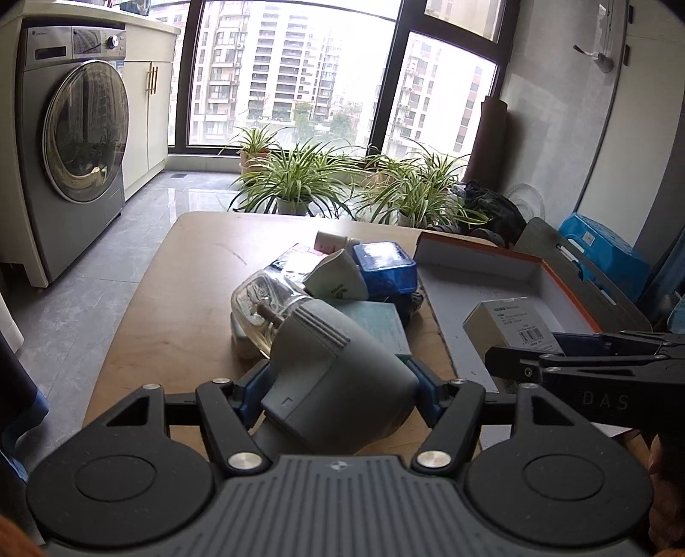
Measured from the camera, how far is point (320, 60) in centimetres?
148.3

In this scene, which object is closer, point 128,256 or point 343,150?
point 128,256

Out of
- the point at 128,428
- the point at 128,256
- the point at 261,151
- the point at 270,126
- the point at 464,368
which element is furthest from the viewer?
the point at 270,126

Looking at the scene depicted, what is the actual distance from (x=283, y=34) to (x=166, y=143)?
3.076 ft

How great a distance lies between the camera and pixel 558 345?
0.178 m

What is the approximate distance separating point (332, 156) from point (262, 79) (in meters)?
0.651

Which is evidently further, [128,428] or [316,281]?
[316,281]

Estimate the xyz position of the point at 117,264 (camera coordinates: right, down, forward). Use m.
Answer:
(-0.767, -0.100, 0.898)

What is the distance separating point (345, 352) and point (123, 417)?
0.253 ft

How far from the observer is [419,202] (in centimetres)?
121.0

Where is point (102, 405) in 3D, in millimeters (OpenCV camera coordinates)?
(-191, 89, 191)

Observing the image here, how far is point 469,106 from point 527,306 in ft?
6.760

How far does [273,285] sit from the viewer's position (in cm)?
14.4

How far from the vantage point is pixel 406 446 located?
8.79 inches

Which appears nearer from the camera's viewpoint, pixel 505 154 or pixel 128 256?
pixel 128 256

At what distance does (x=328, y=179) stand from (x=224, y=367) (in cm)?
115.9

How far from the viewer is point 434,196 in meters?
1.346

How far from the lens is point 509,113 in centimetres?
154.7

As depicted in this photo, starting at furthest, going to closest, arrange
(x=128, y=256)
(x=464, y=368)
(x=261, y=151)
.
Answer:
(x=261, y=151) > (x=128, y=256) > (x=464, y=368)

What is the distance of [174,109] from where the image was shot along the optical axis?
149.8cm

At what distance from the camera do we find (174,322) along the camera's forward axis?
280mm

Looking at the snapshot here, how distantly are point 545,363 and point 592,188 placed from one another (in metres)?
1.441

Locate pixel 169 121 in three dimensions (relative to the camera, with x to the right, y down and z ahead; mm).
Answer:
(-1042, -1036, 1527)
